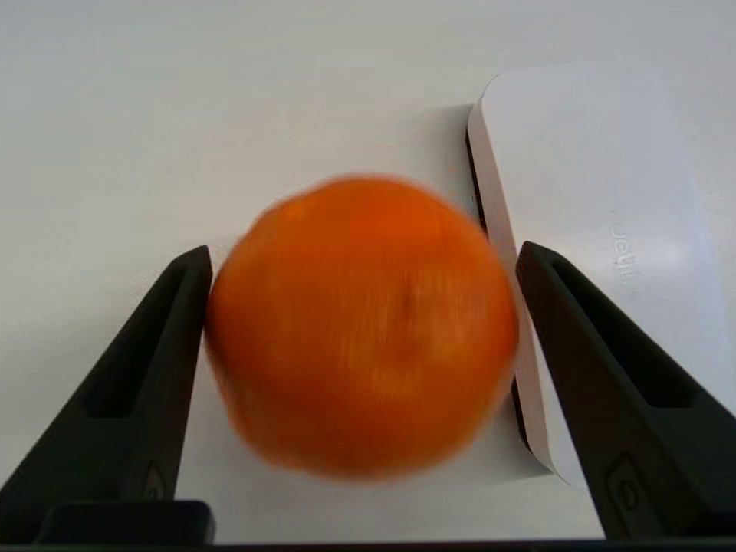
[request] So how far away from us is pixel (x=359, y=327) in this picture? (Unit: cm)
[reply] 9 centimeters
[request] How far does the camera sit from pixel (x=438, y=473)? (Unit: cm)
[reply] 17 centimeters
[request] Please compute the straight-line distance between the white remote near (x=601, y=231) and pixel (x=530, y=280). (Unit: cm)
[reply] 5 centimeters
